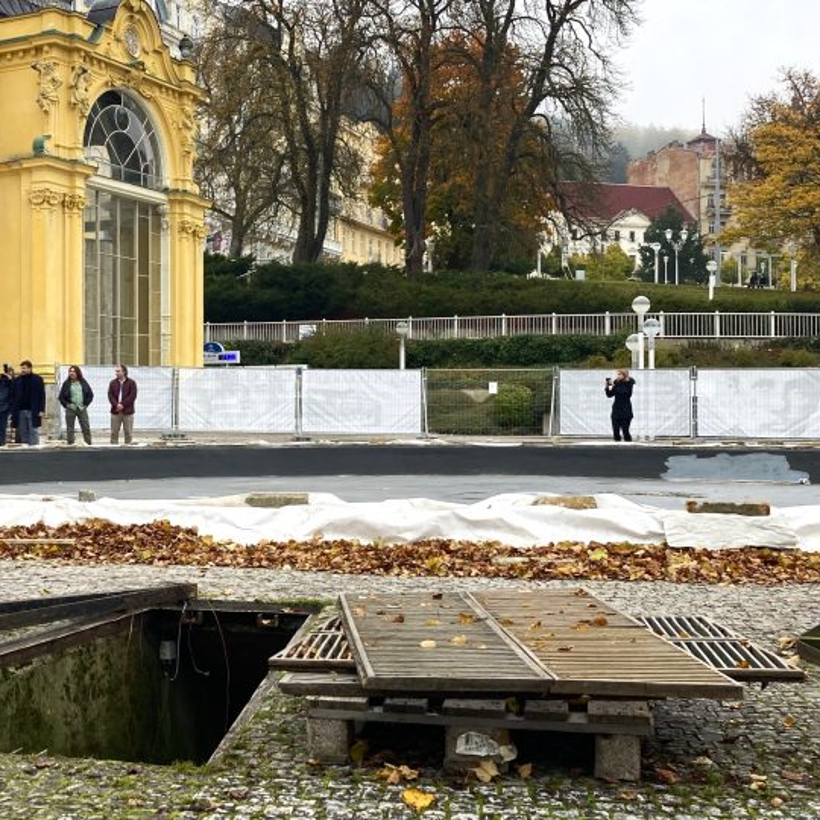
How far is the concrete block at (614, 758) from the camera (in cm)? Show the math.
Edge pixels: (593, 757), (641, 757)
Real size ≈ 18.8 cm
Apparent size = 641 − 593 = 48 px
Focal length ≈ 1270 px
Distance from the camera = focal length × real size / apparent size = 1270 × 18.8 / 48 = 497.4 cm
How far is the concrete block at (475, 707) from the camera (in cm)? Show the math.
Edge pixels: (442, 707), (508, 708)
Real size ≈ 26.4 cm
Apparent size = √((508 − 442)² + (708 − 707)²) = 66 px
Distance from the camera = focal length × real size / apparent size = 1270 × 26.4 / 66 = 508.0 cm
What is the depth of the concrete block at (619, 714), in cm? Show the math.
Edge pixels: (586, 710), (652, 714)
Real size ≈ 25.5 cm
Apparent size = √((652 − 586)² + (714 − 710)²) = 66 px
Distance from the camera = focal length × real size / apparent size = 1270 × 25.5 / 66 = 490.7 cm
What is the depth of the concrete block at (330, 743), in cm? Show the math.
Edge pixels: (307, 735), (353, 735)
Real size ≈ 19.1 cm
Apparent size = 353 − 307 = 46 px
Distance from the camera = focal length × real size / apparent size = 1270 × 19.1 / 46 = 527.3 cm
